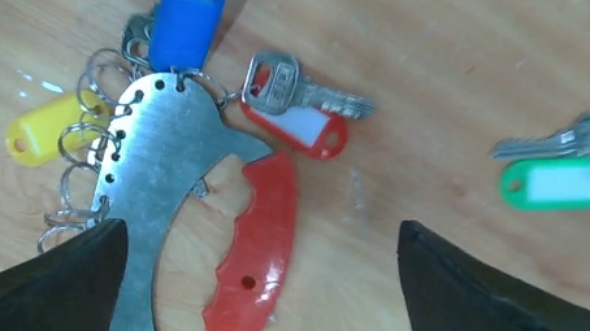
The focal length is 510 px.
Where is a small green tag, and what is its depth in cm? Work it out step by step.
Location: (559, 183)
Edges: (562, 157), (562, 209)
Span in pixels = 209 − 157 = 52 px
Physical span ≈ 2.2 cm
Distance = focal length × physical span / span in pixels = 510 × 2.2 / 52 = 21.6 cm
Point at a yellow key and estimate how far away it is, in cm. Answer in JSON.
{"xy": [33, 134], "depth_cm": 21.4}
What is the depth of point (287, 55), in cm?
20.5
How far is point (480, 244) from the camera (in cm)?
22.1
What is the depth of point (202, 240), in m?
0.225
